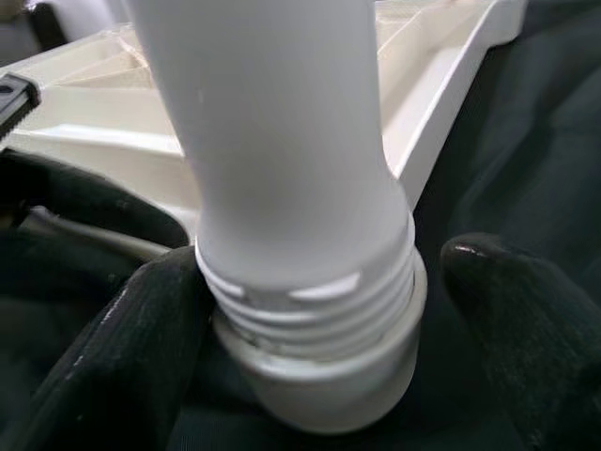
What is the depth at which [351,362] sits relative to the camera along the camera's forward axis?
2.84 inches

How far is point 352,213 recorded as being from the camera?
0.061 metres

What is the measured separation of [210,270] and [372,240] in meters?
0.030

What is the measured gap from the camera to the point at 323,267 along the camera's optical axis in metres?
0.062

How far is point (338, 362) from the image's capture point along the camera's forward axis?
0.071 metres

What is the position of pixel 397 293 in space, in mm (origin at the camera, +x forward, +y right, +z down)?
(72, 19, 14)

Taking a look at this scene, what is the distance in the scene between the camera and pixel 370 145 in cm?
6.0

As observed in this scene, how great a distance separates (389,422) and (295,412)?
0.024 meters

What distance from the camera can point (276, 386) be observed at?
0.249 feet

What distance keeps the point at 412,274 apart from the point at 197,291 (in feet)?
0.146

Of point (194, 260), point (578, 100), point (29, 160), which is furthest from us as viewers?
point (578, 100)

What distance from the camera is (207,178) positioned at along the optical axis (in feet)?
0.202

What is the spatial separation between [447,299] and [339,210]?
0.078 m

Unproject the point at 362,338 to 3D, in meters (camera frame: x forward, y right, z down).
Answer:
(0.070, 0.011, 0.022)

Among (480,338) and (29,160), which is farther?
(29,160)

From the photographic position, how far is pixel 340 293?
0.207 feet

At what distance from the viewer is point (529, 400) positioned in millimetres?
64

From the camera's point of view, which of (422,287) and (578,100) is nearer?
(422,287)

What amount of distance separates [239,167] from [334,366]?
0.041 m

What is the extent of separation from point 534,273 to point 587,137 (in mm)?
181

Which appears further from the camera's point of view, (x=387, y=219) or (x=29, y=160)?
(x=29, y=160)

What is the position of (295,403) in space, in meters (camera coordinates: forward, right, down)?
(0.083, -0.001, 0.040)

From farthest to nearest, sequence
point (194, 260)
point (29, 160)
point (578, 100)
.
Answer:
point (578, 100) > point (29, 160) > point (194, 260)
